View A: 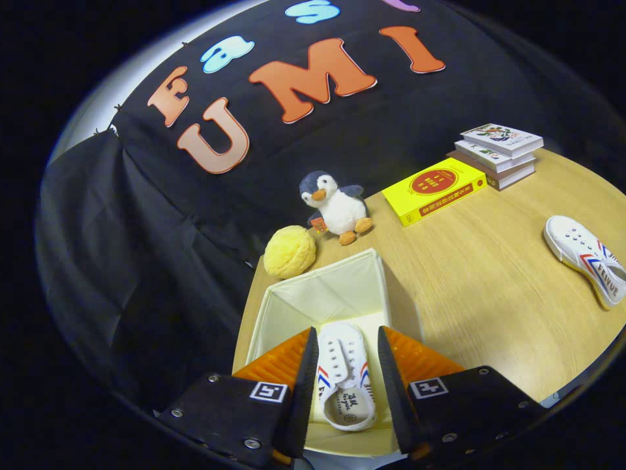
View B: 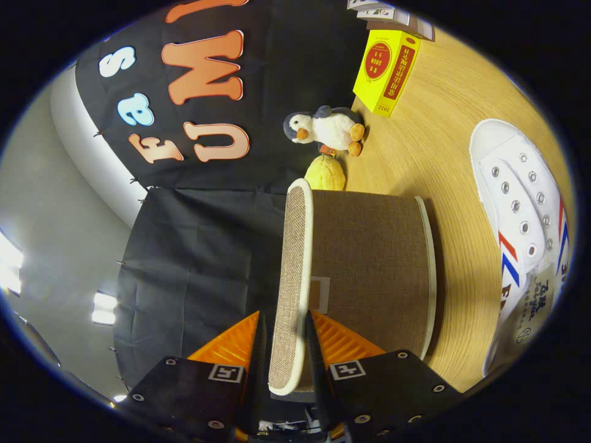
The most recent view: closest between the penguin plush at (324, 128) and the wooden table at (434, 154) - the wooden table
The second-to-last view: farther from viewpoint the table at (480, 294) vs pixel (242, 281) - pixel (242, 281)
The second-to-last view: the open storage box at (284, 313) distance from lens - 12 inches
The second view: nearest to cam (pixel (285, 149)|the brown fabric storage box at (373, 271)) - the brown fabric storage box at (373, 271)
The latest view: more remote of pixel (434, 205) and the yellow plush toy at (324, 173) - the yellow plush toy at (324, 173)
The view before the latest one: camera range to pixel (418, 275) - 14 inches
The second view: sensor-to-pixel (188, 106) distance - 24 inches
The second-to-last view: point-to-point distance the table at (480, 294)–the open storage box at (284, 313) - 13 inches
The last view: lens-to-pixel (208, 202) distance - 48 inches
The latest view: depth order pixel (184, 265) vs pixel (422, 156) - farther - pixel (184, 265)
